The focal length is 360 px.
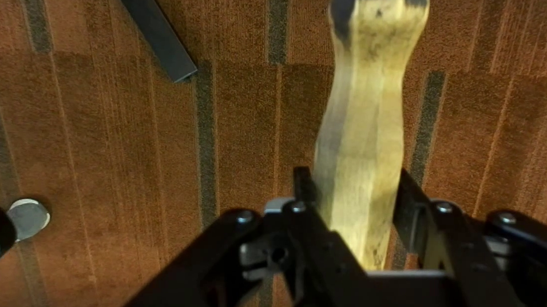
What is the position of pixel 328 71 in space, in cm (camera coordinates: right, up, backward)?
(14.5, 21.9, -96.0)

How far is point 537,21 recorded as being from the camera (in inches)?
34.90

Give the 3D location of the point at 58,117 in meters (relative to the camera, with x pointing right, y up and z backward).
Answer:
(-0.609, 0.101, -1.045)

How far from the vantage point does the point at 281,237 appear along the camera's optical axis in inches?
4.69

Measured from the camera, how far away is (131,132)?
105.4cm

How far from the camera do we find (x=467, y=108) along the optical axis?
979 mm

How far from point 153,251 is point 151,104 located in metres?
0.51

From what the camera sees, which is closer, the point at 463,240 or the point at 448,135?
the point at 463,240

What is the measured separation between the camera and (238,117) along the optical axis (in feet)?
3.35

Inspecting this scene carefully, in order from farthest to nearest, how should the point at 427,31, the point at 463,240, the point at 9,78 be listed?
the point at 9,78, the point at 427,31, the point at 463,240

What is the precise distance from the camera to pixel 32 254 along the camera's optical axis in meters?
1.24

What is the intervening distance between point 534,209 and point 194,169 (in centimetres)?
103.8

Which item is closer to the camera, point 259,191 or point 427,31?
point 427,31

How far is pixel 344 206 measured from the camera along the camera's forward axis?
0.14 metres

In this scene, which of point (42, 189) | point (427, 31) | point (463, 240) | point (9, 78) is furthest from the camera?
point (42, 189)

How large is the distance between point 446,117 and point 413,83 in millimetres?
138

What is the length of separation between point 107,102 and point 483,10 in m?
1.01

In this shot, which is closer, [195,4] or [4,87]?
[195,4]

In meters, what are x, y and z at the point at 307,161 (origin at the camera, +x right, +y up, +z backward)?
(0.100, -0.025, -1.065)

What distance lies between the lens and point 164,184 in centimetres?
111.6

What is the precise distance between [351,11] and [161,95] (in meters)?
0.96

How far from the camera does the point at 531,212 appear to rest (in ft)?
3.60
